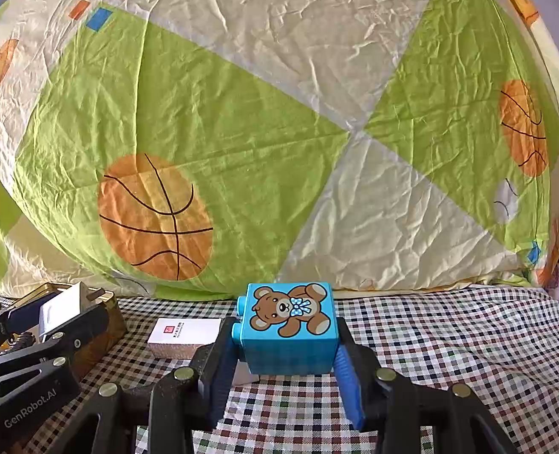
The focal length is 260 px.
Operator: Is the surface at (131, 190) less than 5 inches out from the lens?
Robot: nope
Operator: Is the red logo near (168, 330) less than 17 inches out from the lens?
Robot: yep
Operator: Is the blue teddy-bear brick near (290, 327) less than 2 inches out from the lens?
Robot: nope
Operator: Is the surface at (463, 122) less than 20 inches out from the lens?
Robot: yep
Operator: Is the surface at (366, 282) less than 26 inches out from the lens?
Robot: yep
Operator: Is the surface at (506, 228) less than 8 inches out from the lens?
Robot: nope
Operator: What's the depth to the surface at (438, 147) in inches?
Robot: 10.4 inches
